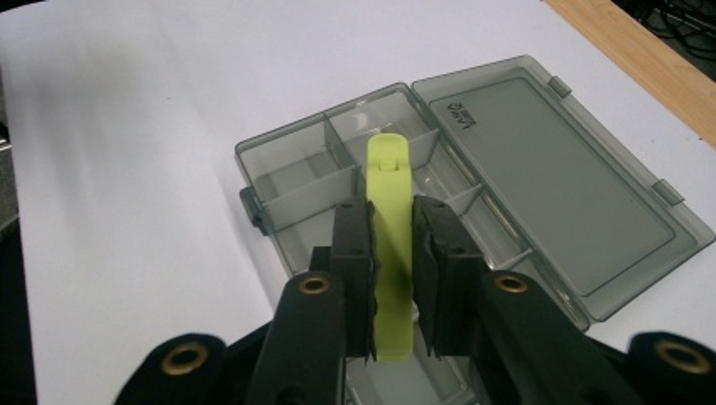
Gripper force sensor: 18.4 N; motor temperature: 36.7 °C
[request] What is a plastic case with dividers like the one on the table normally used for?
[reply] Storing and sorting small items
[request] Which of these is closer to the viewer: the point at [296, 61] or the yellow-green clip seen at [390, 245]? Answer in JSON.
[reply] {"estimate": "yellow-green clip seen at [390, 245]"}
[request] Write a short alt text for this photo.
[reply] Robot gripper holding a yellow-green object over an open case
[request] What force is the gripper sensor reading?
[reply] The gripper force sensor is reading 18.4 N.
[request] In this image, which is closer: the point at [699, 145] or the point at [387, 253]? Answer in JSON.
[reply] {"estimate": "point at [387, 253]"}
[request] Would you say the point at [105, 97] sits under 30in away from the camera? Answer in JSON.
[reply] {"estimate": true}
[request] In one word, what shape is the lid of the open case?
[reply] Rectangular
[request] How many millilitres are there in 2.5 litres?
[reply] 2,500 millilitres
